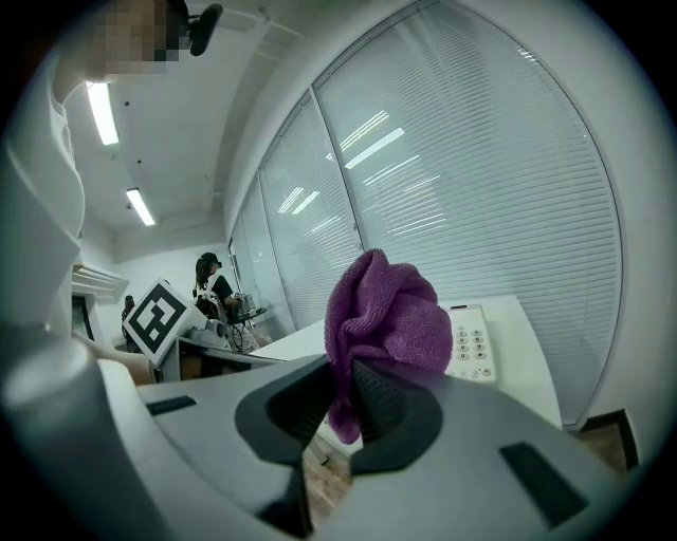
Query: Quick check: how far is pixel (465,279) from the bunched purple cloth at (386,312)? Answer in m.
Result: Approximately 0.626 m.
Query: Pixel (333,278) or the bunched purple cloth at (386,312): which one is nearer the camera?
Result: The bunched purple cloth at (386,312).
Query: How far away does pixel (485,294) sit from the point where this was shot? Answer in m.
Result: Approximately 0.471 m.
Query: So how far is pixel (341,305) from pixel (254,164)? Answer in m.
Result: Approximately 2.258 m.
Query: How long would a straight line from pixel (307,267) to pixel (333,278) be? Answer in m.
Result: Approximately 0.301 m.
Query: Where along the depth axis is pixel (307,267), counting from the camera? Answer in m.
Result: Approximately 1.233 m.
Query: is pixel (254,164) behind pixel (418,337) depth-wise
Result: Yes.
